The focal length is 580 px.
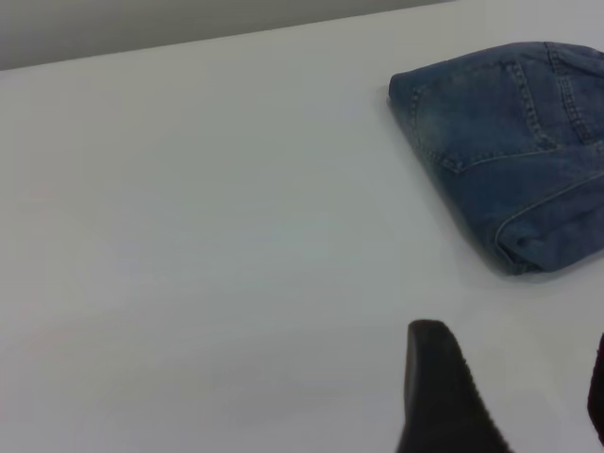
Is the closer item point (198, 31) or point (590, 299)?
point (590, 299)

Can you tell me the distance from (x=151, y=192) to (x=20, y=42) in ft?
1.048

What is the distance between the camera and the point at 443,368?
0.104 meters

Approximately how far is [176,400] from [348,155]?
29.6 cm

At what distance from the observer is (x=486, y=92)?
1.992 ft

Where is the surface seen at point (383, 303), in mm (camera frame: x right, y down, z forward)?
(63, 59, 487)

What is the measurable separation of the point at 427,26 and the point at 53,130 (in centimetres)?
46.7

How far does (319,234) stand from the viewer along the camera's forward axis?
0.533 metres

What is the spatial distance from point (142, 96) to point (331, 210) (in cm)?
26.2

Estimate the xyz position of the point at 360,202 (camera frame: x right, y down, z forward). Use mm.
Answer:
(51, -30, 557)

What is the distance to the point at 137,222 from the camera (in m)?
0.541

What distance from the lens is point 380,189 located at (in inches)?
22.34

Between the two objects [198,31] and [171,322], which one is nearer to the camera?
[171,322]

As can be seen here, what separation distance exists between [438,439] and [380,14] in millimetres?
748

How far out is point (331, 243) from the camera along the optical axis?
1.732ft

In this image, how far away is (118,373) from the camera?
455mm

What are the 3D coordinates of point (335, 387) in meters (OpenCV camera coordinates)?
(0.021, 0.118, 0.443)

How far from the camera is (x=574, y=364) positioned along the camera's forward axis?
121 millimetres

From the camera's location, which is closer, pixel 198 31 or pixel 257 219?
pixel 257 219

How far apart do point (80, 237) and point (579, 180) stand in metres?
0.460

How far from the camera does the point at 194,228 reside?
53.7 centimetres
